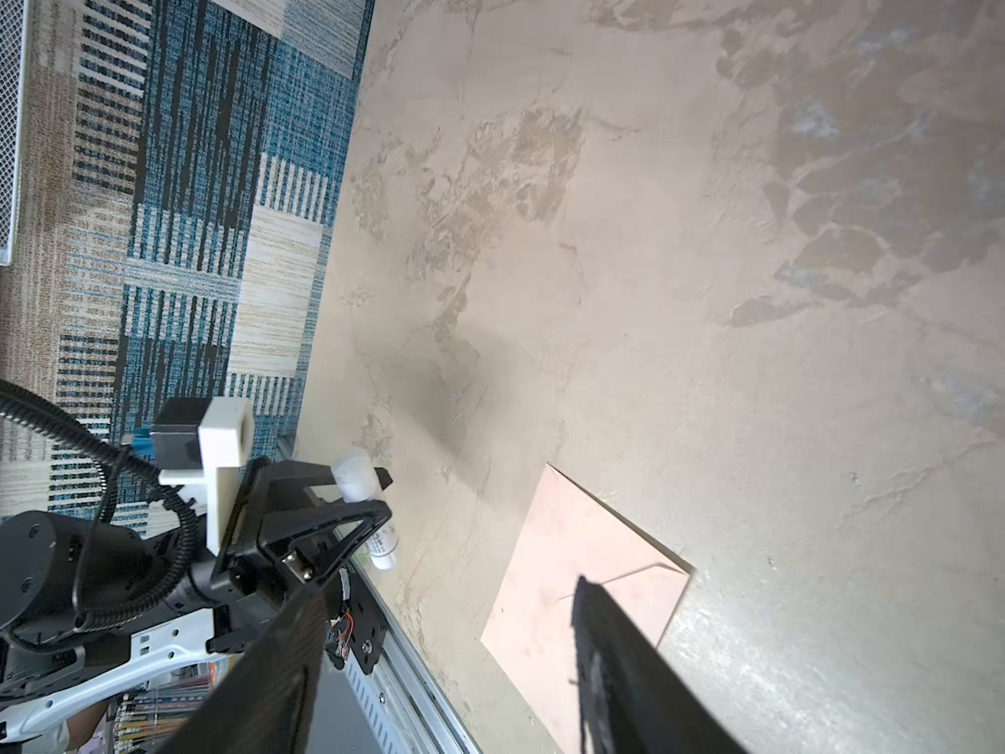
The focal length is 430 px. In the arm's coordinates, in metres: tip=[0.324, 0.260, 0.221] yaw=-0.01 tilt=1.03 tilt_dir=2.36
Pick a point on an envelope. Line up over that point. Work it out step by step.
Envelope: pixel (576, 539)
Where the gripper would land: (742, 517)
Gap right in the picture ≈ -0.102 m
Gap up in the picture ≈ -0.025 m
Picture right, in the arm's axes = (cos(yaw), sin(yaw)) = (cos(-0.01), sin(-0.01)) = (1.000, -0.010)
Picture up, in the arm's axes = (-sin(yaw), cos(yaw)) = (0.010, 1.000)
Move = gap right × picture right + gap up × picture up = -0.102 × (1.000, -0.010) + (-0.025) × (0.010, 1.000) = (-0.102, -0.024) m
Goal = tip + move = (0.324, 0.260) + (-0.102, -0.024) = (0.222, 0.236) m
Distance to move = √((-0.102)² + (-0.024)²) = 0.105 m
Lined up to begin with (within 0.02 m)? 0.105 ≥ 0.02, so no
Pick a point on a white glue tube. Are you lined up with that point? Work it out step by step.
White glue tube: pixel (353, 471)
Where the gripper would land: (742, 517)
Gap right in the picture ≈ -0.182 m
Gap up in the picture ≈ 0.020 m
Picture right, in the arm's axes = (cos(yaw), sin(yaw)) = (cos(-0.01), sin(-0.01)) = (1.000, -0.010)
Picture up, in the arm's axes = (-sin(yaw), cos(yaw)) = (0.010, 1.000)
Move = gap right × picture right + gap up × picture up = -0.182 × (1.000, -0.010) + 0.020 × (0.010, 1.000) = (-0.182, 0.022) m
Goal = tip + move = (0.324, 0.260) + (-0.182, 0.022) = (0.142, 0.282) m
Distance to move = √((-0.182)² + 0.022²) = 0.183 m
Lined up (within 0.02 m)? 0.183 ≥ 0.02, so no
